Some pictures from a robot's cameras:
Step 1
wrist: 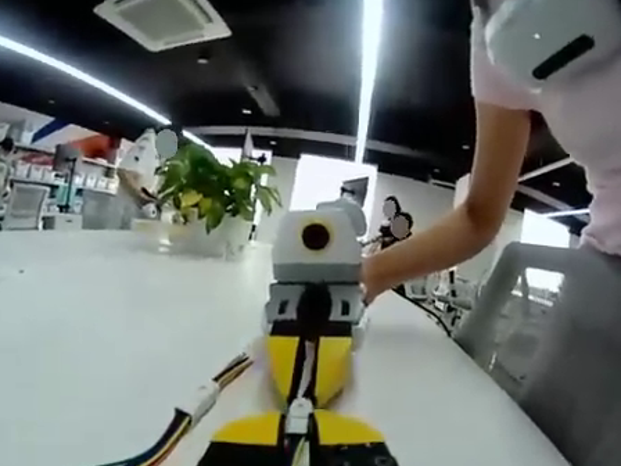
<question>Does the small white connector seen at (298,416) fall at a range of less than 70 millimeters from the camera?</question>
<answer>no</answer>
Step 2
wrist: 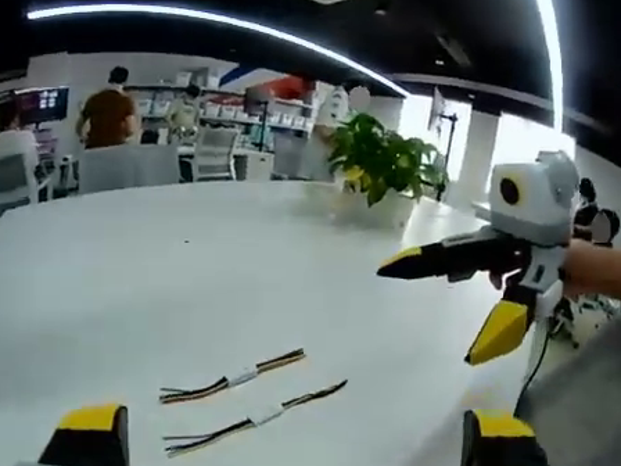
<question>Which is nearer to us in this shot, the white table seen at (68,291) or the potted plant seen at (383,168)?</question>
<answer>white table</answer>
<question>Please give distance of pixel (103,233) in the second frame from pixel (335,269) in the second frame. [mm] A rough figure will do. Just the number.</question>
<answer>507</answer>
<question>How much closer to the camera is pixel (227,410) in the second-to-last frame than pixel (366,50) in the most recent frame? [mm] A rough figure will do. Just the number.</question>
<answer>4373</answer>
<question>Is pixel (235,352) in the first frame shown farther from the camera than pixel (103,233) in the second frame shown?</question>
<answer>no</answer>
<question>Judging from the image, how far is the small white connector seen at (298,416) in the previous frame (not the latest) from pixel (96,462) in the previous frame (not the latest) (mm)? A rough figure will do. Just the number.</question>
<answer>95</answer>
